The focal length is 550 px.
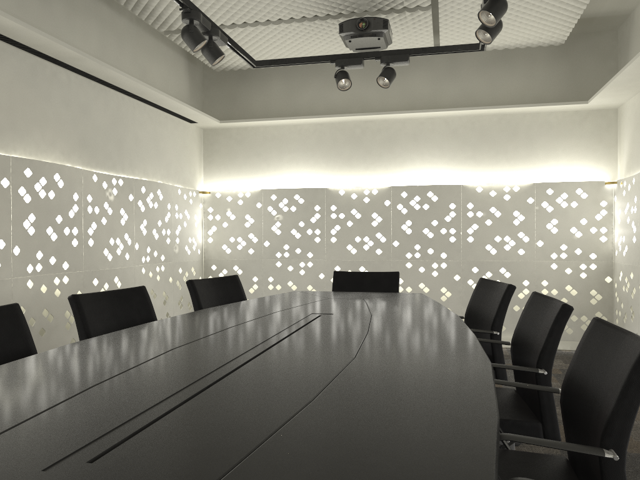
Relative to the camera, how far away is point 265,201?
513 centimetres

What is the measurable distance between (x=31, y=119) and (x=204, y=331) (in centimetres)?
207

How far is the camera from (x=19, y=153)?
3.09 m

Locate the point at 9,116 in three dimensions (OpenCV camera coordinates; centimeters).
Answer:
(-169, -67, 302)

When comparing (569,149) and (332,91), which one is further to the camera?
(332,91)

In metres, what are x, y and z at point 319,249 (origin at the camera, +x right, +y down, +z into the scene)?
(-0.01, 0.09, 5.03)

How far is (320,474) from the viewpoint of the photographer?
2.46ft

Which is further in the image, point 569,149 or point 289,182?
point 289,182

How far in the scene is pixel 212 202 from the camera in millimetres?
5256

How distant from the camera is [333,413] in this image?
1.00m

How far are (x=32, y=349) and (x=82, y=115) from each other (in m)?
2.22

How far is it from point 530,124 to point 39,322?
13.2 feet

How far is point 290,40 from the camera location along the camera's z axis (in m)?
4.29

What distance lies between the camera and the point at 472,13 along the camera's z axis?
379cm

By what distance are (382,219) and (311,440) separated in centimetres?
409

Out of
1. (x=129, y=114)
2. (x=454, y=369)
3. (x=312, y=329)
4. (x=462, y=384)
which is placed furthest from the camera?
(x=129, y=114)

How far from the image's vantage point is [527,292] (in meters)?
4.76

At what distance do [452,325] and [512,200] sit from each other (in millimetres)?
2981

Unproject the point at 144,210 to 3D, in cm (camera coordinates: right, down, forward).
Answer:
(-134, -22, 424)

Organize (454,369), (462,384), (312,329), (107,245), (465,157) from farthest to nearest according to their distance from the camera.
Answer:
1. (465,157)
2. (107,245)
3. (312,329)
4. (454,369)
5. (462,384)

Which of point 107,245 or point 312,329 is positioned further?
point 107,245

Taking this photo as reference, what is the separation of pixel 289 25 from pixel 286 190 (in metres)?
1.52

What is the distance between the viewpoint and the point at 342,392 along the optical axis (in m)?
1.14
